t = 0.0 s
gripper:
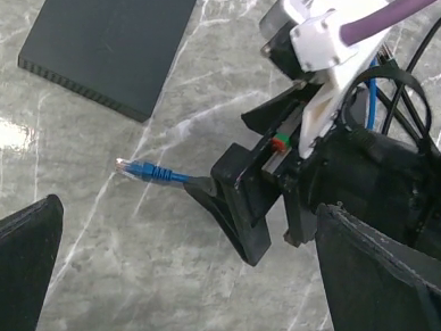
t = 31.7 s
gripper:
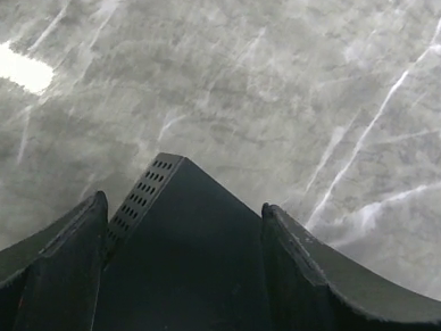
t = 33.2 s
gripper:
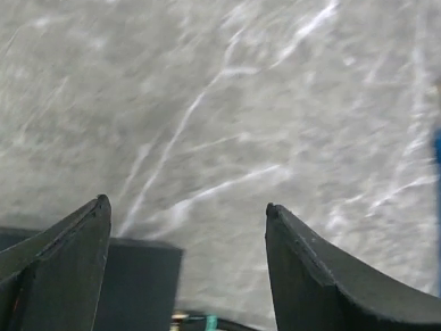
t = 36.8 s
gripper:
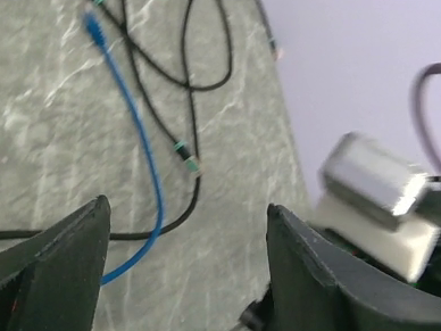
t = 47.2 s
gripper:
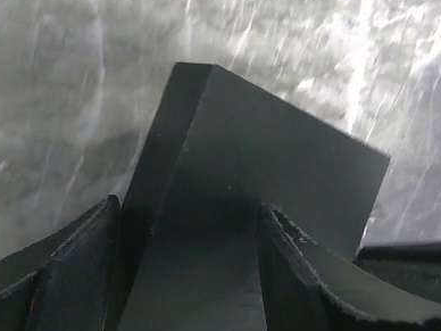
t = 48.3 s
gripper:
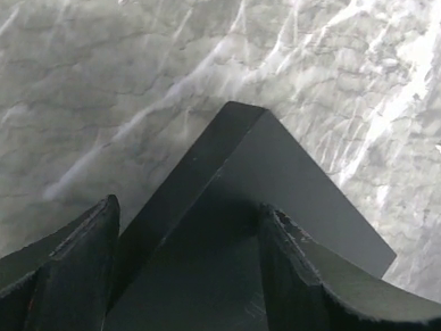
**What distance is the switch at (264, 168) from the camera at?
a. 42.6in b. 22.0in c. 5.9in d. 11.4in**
c

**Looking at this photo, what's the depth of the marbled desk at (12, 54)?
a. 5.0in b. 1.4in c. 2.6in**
a

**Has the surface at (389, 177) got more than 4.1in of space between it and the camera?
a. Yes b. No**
a

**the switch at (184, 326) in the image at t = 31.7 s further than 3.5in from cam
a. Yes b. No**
a

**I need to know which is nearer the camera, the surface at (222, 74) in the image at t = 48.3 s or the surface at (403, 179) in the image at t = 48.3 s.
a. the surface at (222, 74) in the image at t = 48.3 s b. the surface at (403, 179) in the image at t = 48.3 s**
a

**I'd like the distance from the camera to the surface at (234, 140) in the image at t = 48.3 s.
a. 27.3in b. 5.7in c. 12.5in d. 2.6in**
b

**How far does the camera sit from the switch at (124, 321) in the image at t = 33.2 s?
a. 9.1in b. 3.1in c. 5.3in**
a

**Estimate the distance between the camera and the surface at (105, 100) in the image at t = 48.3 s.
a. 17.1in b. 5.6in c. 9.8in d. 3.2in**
b

